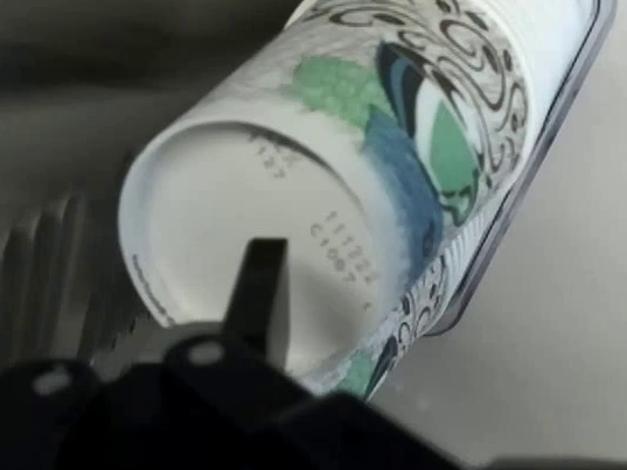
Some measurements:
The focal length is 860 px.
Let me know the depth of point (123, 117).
~24.1 cm
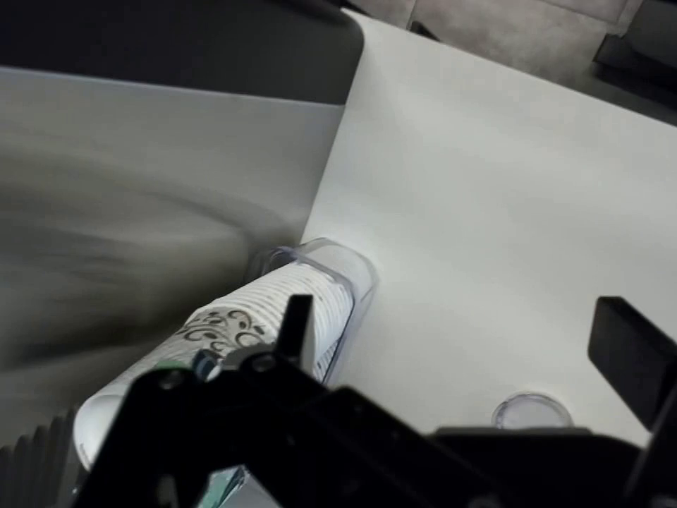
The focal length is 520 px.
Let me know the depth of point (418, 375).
~55.8 cm
